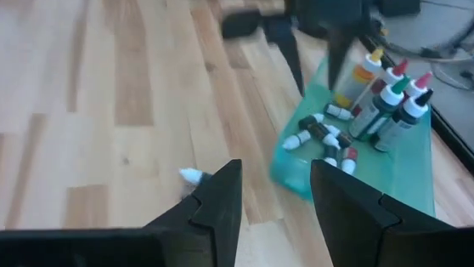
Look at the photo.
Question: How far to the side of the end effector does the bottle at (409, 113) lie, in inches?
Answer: Right by 8.1 in.

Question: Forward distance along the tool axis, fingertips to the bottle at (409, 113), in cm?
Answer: 26.0 cm.

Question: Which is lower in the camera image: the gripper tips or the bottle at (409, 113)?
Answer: The gripper tips.

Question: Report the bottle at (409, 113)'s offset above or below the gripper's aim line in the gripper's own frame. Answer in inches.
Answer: Down by 2.5 in.

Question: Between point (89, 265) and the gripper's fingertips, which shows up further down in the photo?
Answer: Point (89, 265).

